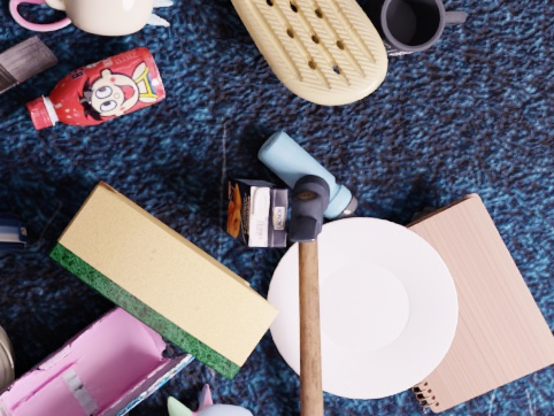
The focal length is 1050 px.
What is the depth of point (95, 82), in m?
1.060
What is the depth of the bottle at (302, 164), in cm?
115.3
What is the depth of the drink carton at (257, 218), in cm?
109.8
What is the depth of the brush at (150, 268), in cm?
102.4
